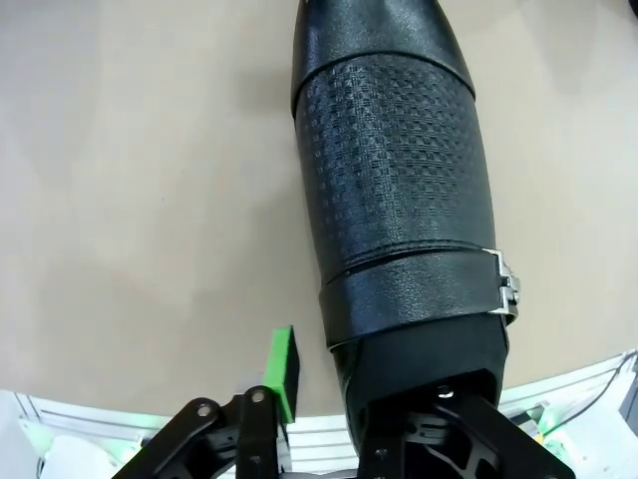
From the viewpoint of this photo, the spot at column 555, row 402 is 45 centimetres away.
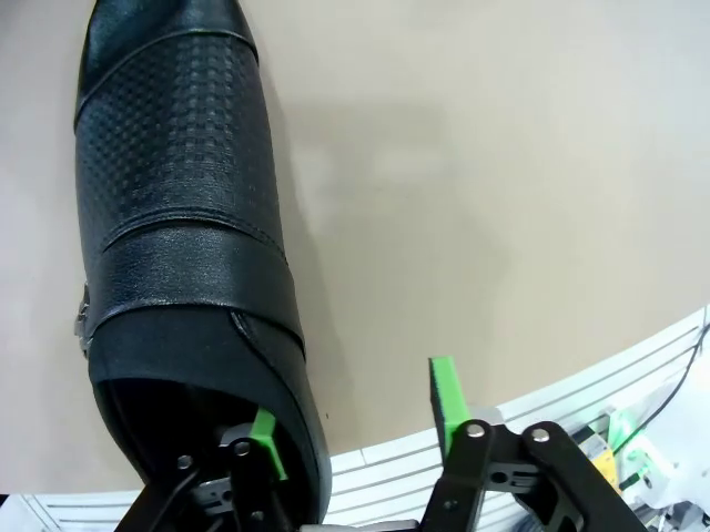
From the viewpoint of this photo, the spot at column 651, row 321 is 22 centimetres away.
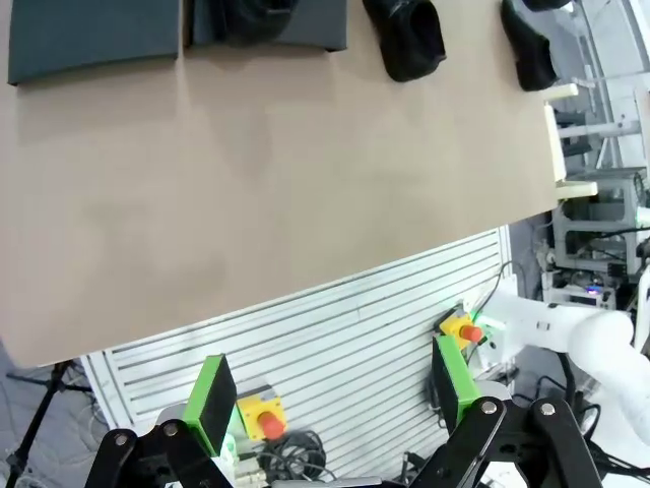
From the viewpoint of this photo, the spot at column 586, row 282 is 241 centimetres away.
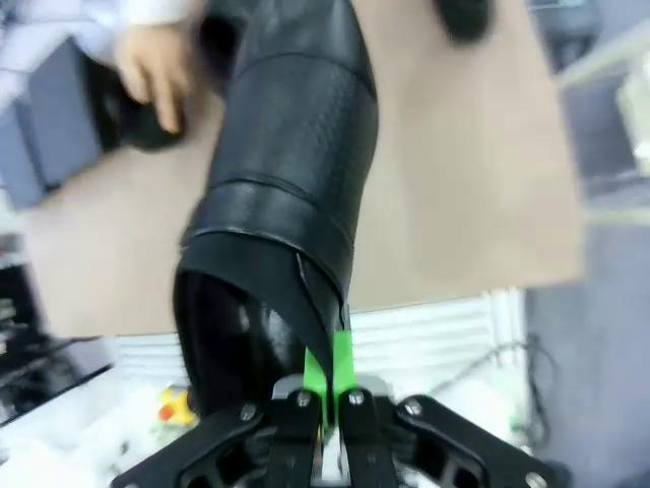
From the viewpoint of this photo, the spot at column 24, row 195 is 64 centimetres away.
